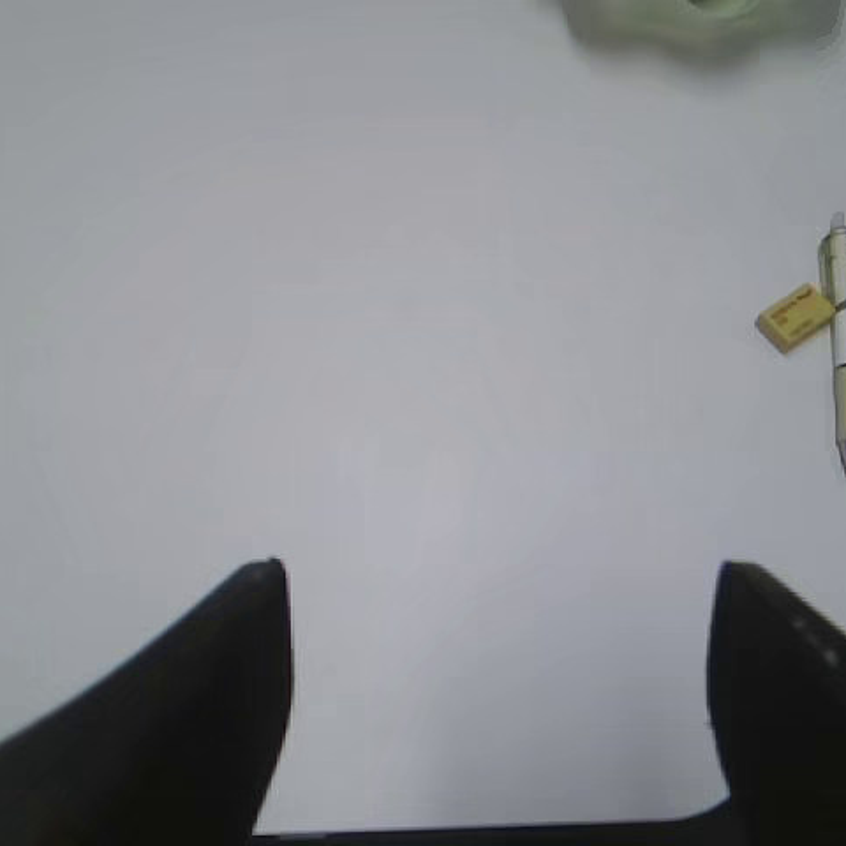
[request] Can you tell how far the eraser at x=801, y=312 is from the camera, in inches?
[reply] 16.6 in
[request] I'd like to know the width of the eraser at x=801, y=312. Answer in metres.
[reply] 0.021 m
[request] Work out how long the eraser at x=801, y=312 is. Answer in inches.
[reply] 1.4 in
